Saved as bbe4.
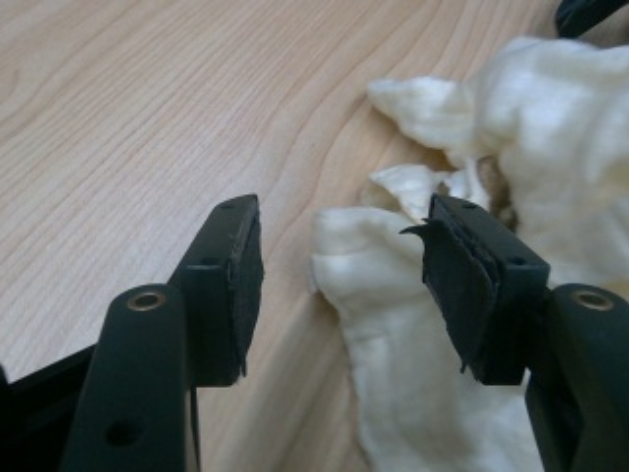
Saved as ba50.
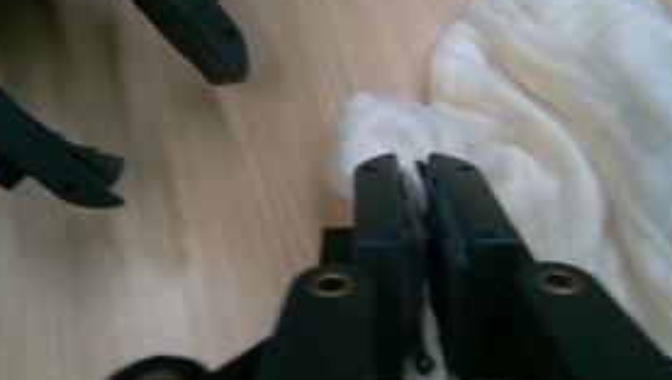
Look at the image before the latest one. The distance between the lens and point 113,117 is 164 millimeters.
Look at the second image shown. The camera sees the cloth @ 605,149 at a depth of 128 millimeters.
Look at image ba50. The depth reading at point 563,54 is 136 millimeters.
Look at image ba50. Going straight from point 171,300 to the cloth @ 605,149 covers 114 millimeters.
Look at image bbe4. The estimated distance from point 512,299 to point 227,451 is 88 millimeters.
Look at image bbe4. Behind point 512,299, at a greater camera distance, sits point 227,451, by 43 millimeters.
